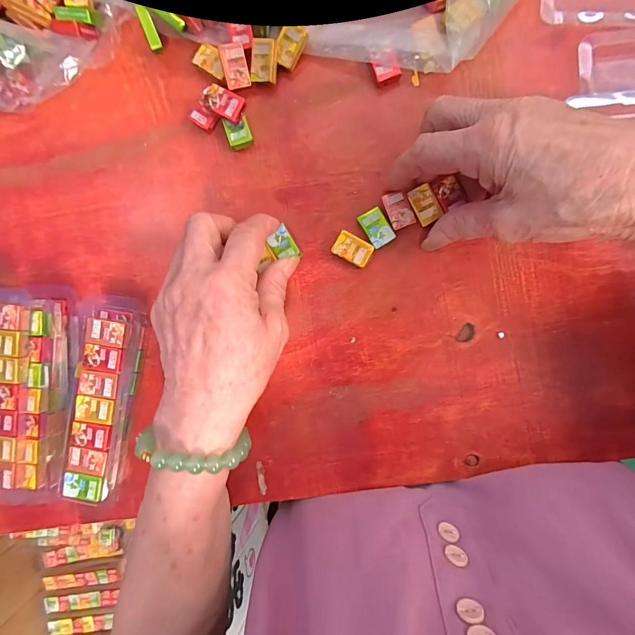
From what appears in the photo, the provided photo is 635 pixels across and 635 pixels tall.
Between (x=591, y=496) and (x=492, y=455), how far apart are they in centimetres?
5.7

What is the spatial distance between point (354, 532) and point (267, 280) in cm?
16.7

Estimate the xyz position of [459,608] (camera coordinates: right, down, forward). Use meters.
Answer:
(0.071, 0.145, 0.178)

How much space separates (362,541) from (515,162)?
0.222 meters

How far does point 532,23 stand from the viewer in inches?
9.35

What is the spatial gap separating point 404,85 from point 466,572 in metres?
0.307

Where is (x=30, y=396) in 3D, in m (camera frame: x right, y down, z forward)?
(-0.189, 0.052, 0.236)

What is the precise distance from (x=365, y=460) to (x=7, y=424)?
0.238m

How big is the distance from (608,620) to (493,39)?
330mm

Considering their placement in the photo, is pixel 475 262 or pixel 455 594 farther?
pixel 475 262

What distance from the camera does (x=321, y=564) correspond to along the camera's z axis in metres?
0.211

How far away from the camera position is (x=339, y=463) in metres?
0.257

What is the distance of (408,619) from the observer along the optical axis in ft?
0.554

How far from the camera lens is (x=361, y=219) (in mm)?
245

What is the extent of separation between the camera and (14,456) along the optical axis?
23.3 cm

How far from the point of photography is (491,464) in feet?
0.812

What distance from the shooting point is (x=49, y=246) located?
0.273 meters

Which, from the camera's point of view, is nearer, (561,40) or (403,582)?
(403,582)

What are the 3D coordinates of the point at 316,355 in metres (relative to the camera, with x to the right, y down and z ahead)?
(-0.001, 0.027, 0.257)

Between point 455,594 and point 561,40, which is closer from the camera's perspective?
point 455,594

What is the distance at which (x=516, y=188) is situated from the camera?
0.177 meters
